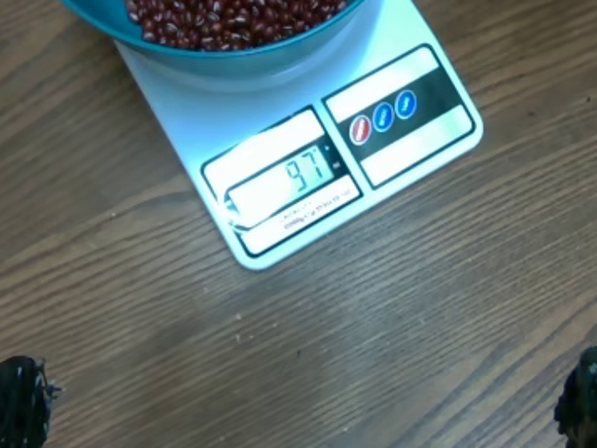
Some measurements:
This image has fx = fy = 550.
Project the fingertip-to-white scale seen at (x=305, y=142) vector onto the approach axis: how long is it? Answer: Approx. 7.9 inches.
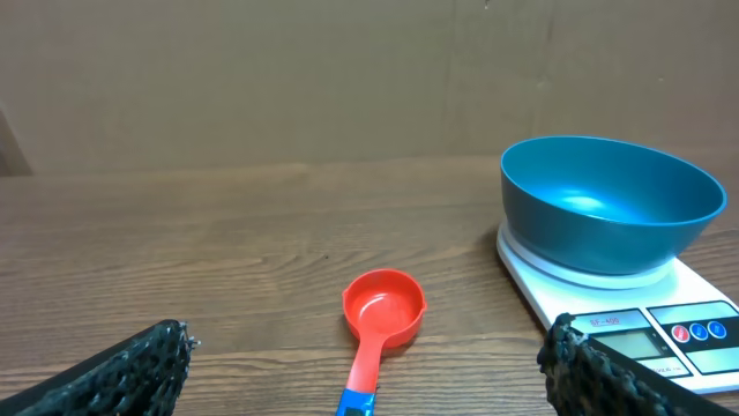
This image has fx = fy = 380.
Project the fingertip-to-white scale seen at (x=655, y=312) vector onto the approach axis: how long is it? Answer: Approx. 6.1 inches.
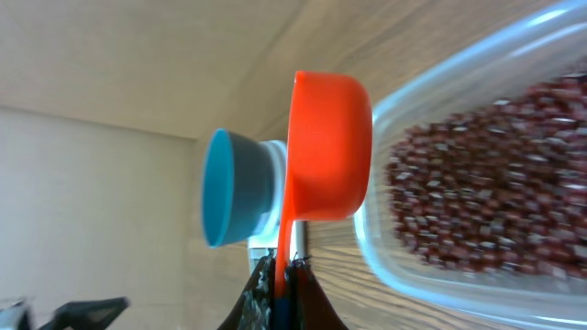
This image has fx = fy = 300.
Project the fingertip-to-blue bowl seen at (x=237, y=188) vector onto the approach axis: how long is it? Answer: Approx. 9.3 inches.
